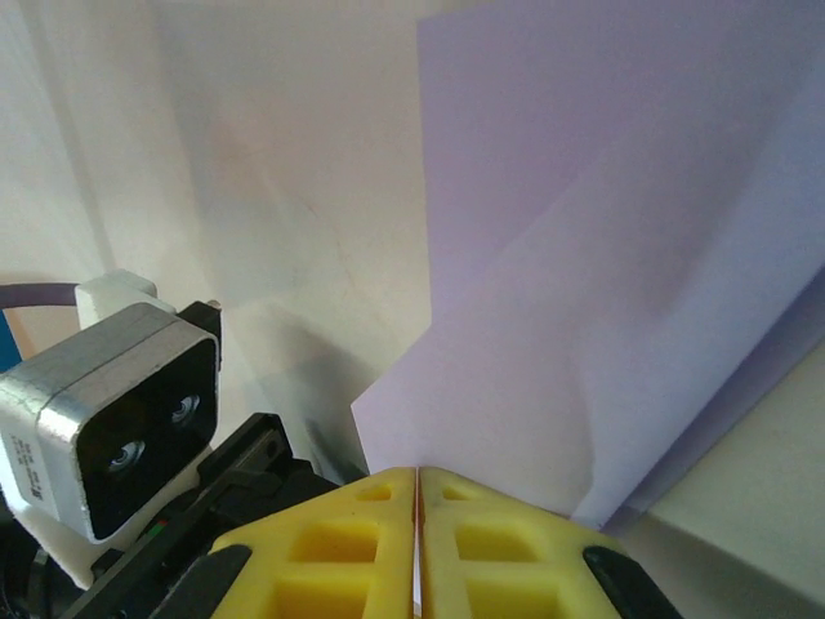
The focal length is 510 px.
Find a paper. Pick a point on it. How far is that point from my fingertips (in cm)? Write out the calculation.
Where the fingertips would meet: at (417, 490), depth: about 9.4 cm
Paper: at (557, 379), depth: about 7.8 cm
Forward = object depth - fingertip depth = 7.8 - 9.4 = -1.6 cm
Right of the fingertips: about 2.1 cm
Down from the fingertips: about -2.3 cm
Distance = sqrt(forward^2 + right^2 + down^2) = sqrt((-1.6)^2 + 2.1^2 + (-2.3)^2) = 3.5 cm
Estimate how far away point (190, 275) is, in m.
0.307
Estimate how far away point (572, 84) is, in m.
0.073
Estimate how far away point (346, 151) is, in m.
0.127
